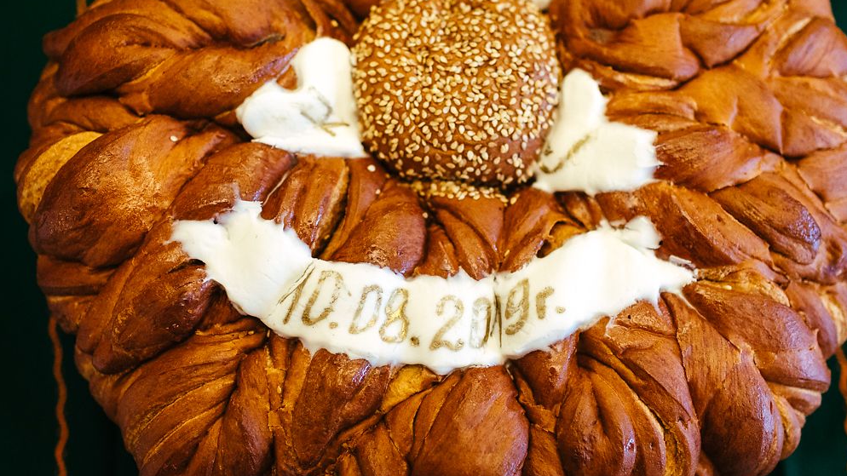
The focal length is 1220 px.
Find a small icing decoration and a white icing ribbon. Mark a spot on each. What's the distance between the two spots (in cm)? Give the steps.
Small icing decoration: pixel (308, 105), depth ≈ 51.5 cm
White icing ribbon: pixel (425, 302), depth ≈ 48.4 cm
Offset in the image plane ≈ 9.6 cm
Depth offset = 51.5 - 48.4 = 3.1 cm
Distance = √(offset in the image plane² + depth offset²) = √(9.6² + 3.1²) = 10.1 cm
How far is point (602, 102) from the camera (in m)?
0.52
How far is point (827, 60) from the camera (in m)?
0.53
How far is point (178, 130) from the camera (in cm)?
50.2
